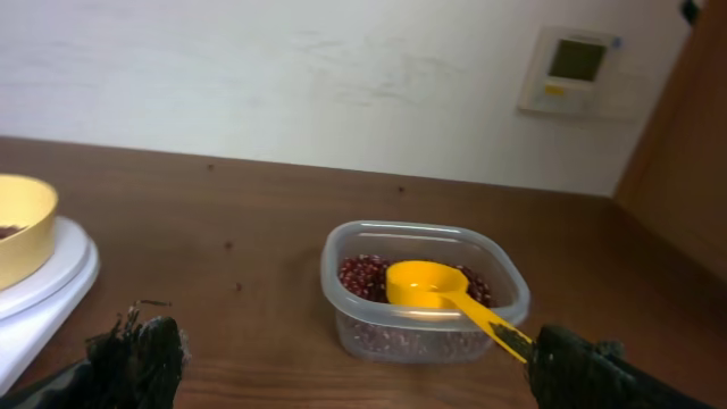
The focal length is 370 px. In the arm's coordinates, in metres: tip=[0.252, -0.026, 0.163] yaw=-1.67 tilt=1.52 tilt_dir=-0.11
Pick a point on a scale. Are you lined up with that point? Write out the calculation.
Scale: at (39, 301)
Spot straight below the gripper: below the picture
Error right in the picture ≈ -0.224 m
Error up in the picture ≈ 0.137 m
Picture right, in the arm's axes = (cos(yaw), sin(yaw)) = (cos(-1.67), sin(-1.67)) = (-0.099, -0.995)
Picture up, in the arm's axes = (-sin(yaw), cos(yaw)) = (0.995, -0.099)
Move = error right × picture right + error up × picture up = -0.224 × (-0.099, -0.995) + 0.137 × (0.995, -0.099) = (0.158, 0.209) m
New position = tip + move = (0.252, -0.026) + (0.158, 0.209) = (0.410, 0.183) m
Length of the move = √(0.158² + 0.209²) = 0.262 m
Lined up (within 0.02 m)? 0.262 ≥ 0.02, so no
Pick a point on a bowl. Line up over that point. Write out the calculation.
Bowl: at (28, 198)
Spot straight below the gripper: below the picture
Error right in the picture ≈ -0.271 m
Error up in the picture ≈ 0.205 m
Picture right, in the arm's axes = (cos(yaw), sin(yaw)) = (cos(-1.67), sin(-1.67)) = (-0.099, -0.995)
Picture up, in the arm's axes = (-sin(yaw), cos(yaw)) = (0.995, -0.099)
Move = error right × picture right + error up × picture up = -0.271 × (-0.099, -0.995) + 0.205 × (0.995, -0.099) = (0.231, 0.249) m
New position = tip + move = (0.252, -0.026) + (0.231, 0.249) = (0.483, 0.223) m
Length of the move = √(0.231² + 0.249²) = 0.340 m
Lined up before moving (within 0.02 m)? 0.340 ≥ 0.02, so no
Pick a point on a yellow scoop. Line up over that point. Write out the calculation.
Yellow scoop: at (415, 274)
Spot straight below the gripper: below the picture
Error right in the picture ≈ 0.061 m
Error up in the picture ≈ 0.187 m
Picture right, in the arm's axes = (cos(yaw), sin(yaw)) = (cos(-1.67), sin(-1.67)) = (-0.099, -0.995)
Picture up, in the arm's axes = (-sin(yaw), cos(yaw)) = (0.995, -0.099)
Move = error right × picture right + error up × picture up = 0.061 × (-0.099, -0.995) + 0.187 × (0.995, -0.099) = (0.180, -0.079) m
New position = tip + move = (0.252, -0.026) + (0.180, -0.079) = (0.432, -0.105) m
Length of the move = √(0.180² + (-0.079)²) = 0.197 m
Lined up before moving (within 0.02 m)? 0.197 ≥ 0.02, so no
